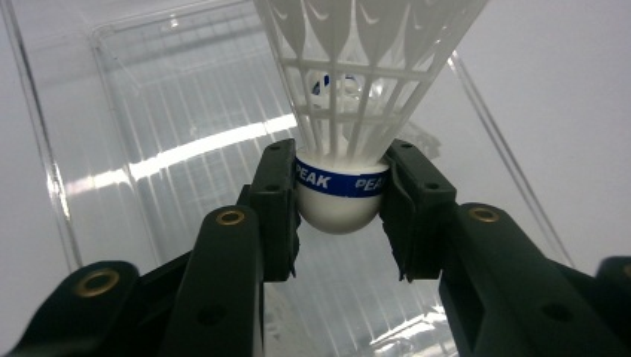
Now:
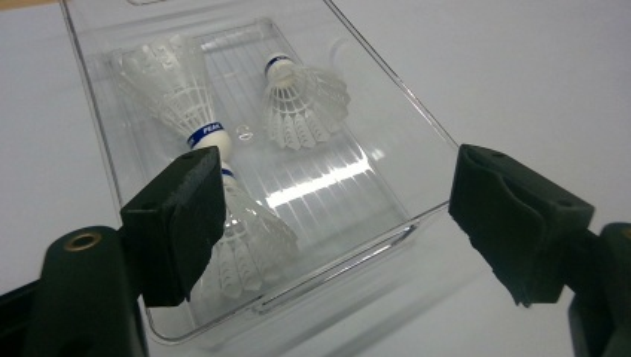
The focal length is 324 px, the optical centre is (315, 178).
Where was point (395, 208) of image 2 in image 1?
hidden
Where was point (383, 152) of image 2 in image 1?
hidden
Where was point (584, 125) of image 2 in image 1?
out of view
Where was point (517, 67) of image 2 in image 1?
out of view
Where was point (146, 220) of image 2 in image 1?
on the gripper
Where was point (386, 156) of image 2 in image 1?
hidden
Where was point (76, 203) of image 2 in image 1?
[66, 269]
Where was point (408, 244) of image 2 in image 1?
hidden
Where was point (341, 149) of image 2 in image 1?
hidden
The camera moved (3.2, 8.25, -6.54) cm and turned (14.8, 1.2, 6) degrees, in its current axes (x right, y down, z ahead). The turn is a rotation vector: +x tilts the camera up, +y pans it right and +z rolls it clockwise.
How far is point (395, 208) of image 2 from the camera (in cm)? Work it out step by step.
Same point in image 1: hidden, so can't triangulate
Depth: about 23.1 cm
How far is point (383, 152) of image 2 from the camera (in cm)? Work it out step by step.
Same point in image 1: hidden, so can't triangulate
Depth: about 25.6 cm
